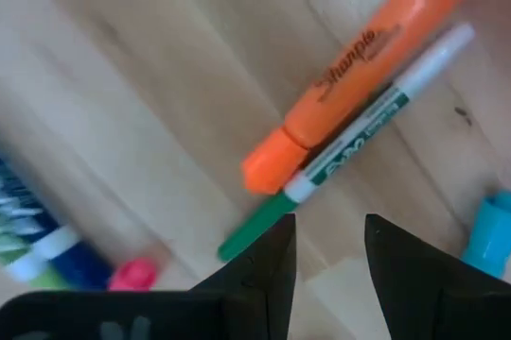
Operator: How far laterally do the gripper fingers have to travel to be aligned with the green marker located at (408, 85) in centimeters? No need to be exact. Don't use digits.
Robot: Three centimetres right.
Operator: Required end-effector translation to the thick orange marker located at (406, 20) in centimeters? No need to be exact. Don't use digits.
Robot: Two centimetres right; seven centimetres up; one centimetre forward.
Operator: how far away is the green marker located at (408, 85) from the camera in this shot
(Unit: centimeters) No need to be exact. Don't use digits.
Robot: Eleven centimetres.
